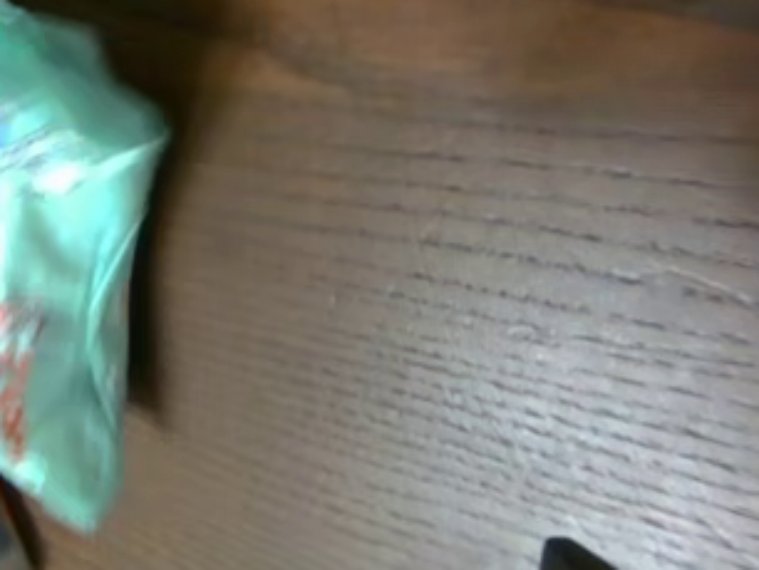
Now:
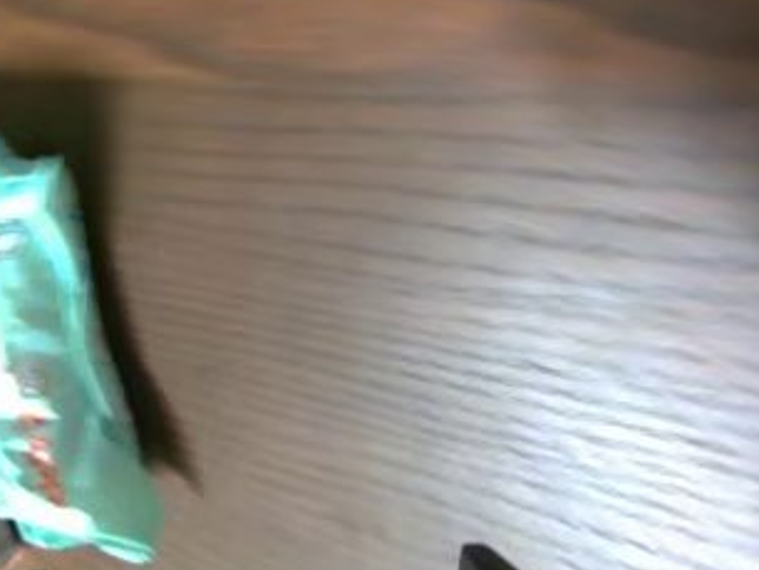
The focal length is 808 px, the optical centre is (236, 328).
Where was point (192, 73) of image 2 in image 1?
[311, 86]
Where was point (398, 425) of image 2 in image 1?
[509, 482]
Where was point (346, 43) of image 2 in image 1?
[507, 66]
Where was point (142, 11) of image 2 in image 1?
[260, 15]
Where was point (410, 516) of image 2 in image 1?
out of view
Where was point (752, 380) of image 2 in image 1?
out of view
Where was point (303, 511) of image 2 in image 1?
[380, 565]
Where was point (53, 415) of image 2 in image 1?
moved
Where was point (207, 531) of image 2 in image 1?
out of view
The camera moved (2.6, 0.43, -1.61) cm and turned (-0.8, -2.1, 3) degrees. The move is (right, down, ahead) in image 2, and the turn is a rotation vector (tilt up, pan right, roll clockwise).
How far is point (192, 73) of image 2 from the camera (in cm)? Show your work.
Match in image 1: (311, 86)
Lens distortion: small
Corrected for the turn = (311, 86) rotated by (0.8, 2.1, -3) degrees = (328, 68)
Disparity in x = 328 - 192 = 136 px
Pixels from centre = 328 - 236 = 92 px
Depth = (focal length · move right - pixels from centre · move ahead) / disparity = (808 · 2.6 - 92 · (-1.61)) / 136 = (2100.8 - (-148.12)) / 136 = 2248.92 / 136 = 16.5 cm
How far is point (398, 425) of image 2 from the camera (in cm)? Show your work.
Match in image 1: (509, 482)
Lens distortion: small
Corrected for the turn = (509, 482) rotated by (0.8, 2.1, -3) degrees = (549, 457)
Disparity in x = 549 - 398 = 151 px
Pixels from centre = 549 - 236 = 313 px
Depth = (focal length · move right - pixels from centre · move ahead) / disparity = (808 · 2.6 - 313 · (-1.61)) / 151 = (2100.8 - (-503.93)) / 151 = 2604.73 / 151 = 17.2 cm
